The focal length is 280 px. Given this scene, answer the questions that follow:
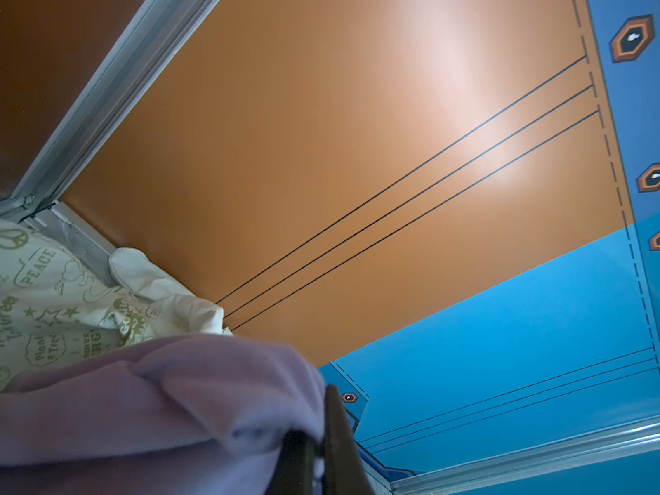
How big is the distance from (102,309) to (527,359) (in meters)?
0.797

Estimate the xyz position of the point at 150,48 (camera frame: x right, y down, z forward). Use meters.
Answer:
(-0.230, -0.239, 0.341)

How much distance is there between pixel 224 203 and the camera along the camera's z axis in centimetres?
47.0

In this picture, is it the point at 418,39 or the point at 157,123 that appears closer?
the point at 418,39

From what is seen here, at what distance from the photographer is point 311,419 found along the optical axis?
0.076 m

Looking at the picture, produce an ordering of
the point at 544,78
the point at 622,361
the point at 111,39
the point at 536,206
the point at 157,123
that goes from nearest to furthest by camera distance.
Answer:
the point at 111,39 < the point at 544,78 < the point at 157,123 < the point at 536,206 < the point at 622,361

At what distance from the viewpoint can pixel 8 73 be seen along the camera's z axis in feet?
0.933

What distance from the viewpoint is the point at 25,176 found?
396mm

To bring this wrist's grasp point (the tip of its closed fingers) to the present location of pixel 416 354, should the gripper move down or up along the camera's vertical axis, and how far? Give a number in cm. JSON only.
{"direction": "down", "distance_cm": 17.7}

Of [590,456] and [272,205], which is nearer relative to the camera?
[272,205]

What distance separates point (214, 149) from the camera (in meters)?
0.425

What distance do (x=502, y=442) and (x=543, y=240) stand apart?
620mm

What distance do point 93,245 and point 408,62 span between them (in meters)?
0.578

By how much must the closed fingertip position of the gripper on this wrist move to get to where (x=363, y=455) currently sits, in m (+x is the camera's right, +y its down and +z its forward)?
(0.104, 0.546, 0.770)

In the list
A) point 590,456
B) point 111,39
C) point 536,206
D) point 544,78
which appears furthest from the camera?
point 590,456

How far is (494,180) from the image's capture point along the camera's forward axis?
0.438 meters

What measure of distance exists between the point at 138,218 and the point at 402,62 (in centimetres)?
49.4

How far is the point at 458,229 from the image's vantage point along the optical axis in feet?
1.581

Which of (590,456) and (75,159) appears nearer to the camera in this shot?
(75,159)

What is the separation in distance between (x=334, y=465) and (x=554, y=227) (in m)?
0.561

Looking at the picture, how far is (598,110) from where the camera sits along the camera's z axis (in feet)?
1.270

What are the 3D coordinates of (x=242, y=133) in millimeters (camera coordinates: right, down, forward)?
(-134, -163, 412)

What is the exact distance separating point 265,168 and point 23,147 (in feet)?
1.074

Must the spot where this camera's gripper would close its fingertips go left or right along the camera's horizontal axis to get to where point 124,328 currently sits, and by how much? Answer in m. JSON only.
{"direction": "left", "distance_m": 0.258}

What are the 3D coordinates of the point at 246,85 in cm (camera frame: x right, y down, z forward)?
(-11.8, -21.3, 38.0)

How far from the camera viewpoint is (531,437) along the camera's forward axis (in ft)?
2.569

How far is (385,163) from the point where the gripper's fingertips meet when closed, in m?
0.386
